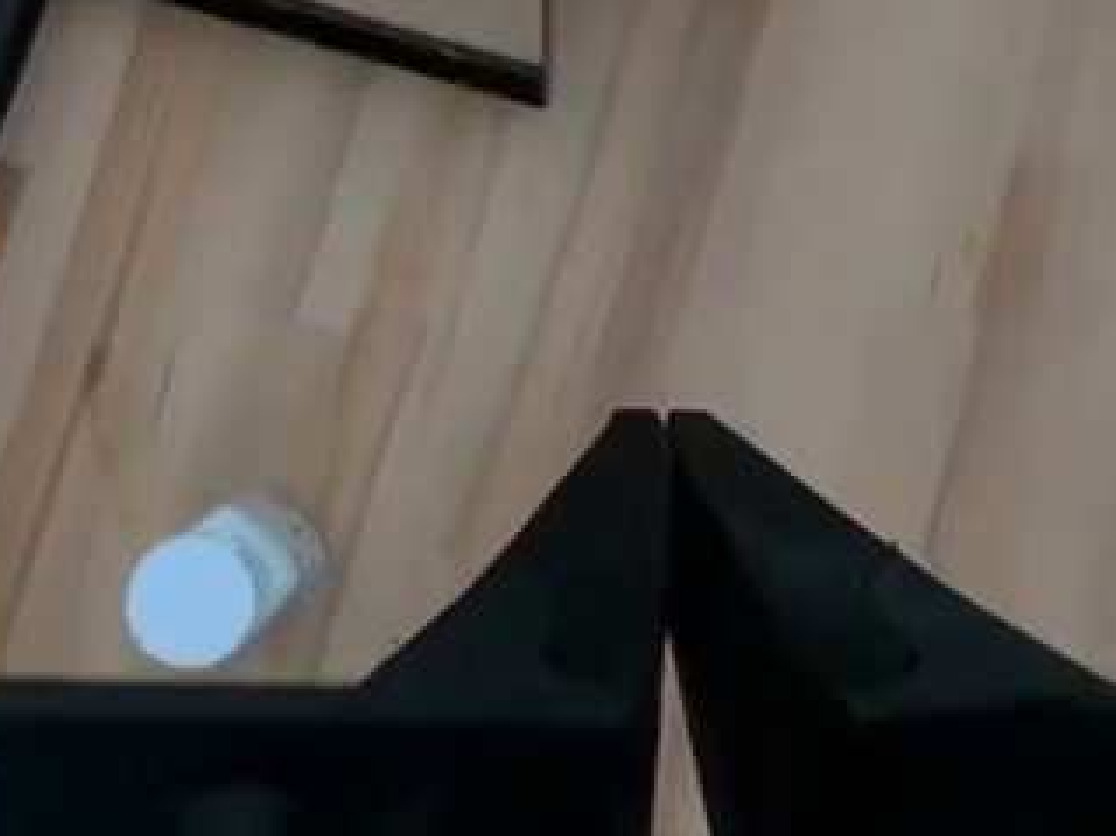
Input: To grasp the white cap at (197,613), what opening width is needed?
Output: The white cap at (197,613): about 0.04 metres.
